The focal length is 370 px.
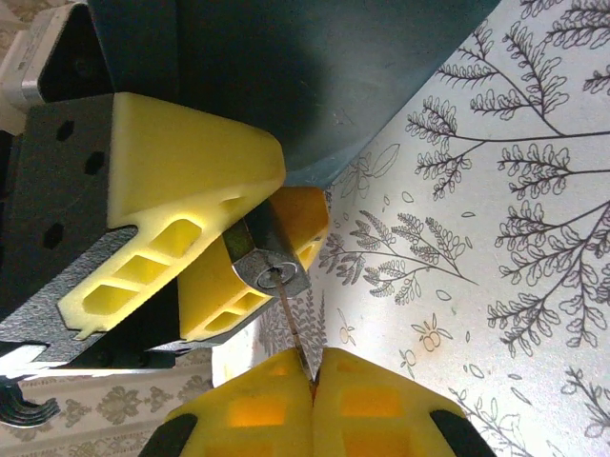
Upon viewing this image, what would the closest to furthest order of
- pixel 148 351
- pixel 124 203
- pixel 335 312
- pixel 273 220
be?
pixel 124 203
pixel 273 220
pixel 148 351
pixel 335 312

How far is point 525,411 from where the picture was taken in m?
0.091

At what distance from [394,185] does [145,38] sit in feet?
0.317

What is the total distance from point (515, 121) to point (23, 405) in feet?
0.611

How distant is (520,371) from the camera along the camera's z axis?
0.093 m

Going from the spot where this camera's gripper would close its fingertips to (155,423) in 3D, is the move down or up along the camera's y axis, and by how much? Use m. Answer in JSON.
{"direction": "down", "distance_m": 0.326}

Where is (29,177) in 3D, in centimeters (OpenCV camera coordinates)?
(-6.6, -1.2, 8.7)

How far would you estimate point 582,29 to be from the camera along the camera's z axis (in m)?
0.078

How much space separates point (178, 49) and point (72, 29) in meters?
0.083

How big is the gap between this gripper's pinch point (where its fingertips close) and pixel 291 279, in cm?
2.4

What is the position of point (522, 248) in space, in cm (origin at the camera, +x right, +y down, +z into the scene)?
(5.4, 0.5, 9.2)

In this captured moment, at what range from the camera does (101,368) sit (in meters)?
0.114

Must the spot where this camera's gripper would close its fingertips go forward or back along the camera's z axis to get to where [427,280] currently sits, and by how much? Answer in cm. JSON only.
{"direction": "forward", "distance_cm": 3.2}

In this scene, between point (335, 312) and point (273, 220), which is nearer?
point (273, 220)

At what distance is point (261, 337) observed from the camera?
12.98 inches

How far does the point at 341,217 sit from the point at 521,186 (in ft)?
0.323

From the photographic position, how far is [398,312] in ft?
0.460

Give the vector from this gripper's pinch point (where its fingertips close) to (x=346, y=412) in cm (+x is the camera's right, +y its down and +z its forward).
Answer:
(0.6, 0.0, -2.2)

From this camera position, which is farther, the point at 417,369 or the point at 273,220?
the point at 417,369

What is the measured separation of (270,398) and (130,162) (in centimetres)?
5.5

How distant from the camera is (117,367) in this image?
0.393ft

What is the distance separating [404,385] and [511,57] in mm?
84

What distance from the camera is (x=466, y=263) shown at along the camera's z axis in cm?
10.9

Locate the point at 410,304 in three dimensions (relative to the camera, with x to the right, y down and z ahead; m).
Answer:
(0.037, 0.027, 0.134)

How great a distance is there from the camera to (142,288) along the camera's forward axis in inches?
3.52

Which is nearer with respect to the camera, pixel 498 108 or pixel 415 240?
pixel 498 108

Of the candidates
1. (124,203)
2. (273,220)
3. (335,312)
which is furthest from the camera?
(335,312)
